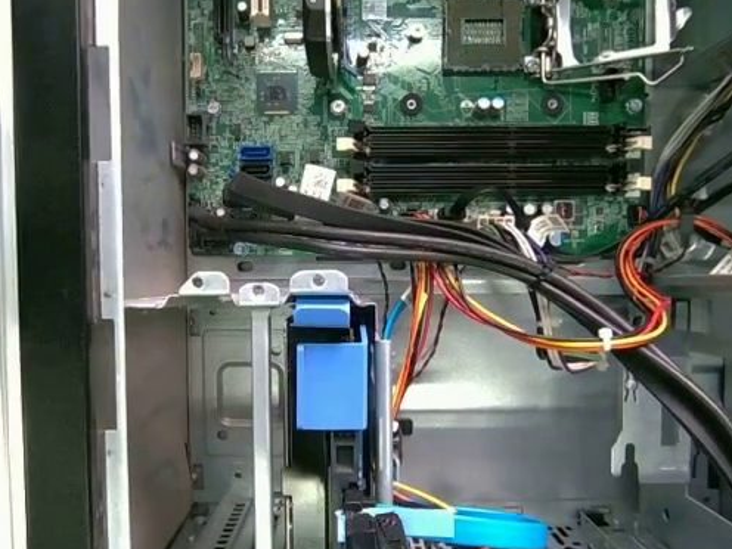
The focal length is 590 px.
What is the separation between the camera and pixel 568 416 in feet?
1.10

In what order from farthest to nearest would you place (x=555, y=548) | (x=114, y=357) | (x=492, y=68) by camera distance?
1. (x=492, y=68)
2. (x=555, y=548)
3. (x=114, y=357)

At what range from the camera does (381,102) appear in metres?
0.32

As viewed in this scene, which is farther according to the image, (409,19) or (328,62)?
(409,19)

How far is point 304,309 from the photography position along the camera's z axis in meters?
0.17

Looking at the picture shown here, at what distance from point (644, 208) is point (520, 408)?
12.7cm

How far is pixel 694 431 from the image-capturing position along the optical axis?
22.0 centimetres

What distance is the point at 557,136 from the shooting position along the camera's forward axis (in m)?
0.32

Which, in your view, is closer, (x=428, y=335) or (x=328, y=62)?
(x=328, y=62)

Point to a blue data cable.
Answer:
(459, 526)

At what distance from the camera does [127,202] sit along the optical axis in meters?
0.24

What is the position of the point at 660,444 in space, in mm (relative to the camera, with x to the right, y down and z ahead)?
(138, 80, 275)

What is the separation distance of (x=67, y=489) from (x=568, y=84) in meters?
0.30

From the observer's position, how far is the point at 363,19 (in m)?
0.32

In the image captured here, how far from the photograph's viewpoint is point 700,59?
293mm

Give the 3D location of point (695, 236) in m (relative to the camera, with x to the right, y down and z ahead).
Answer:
(0.166, -0.019, 0.301)

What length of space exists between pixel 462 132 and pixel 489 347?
0.393 feet

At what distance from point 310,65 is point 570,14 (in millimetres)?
145
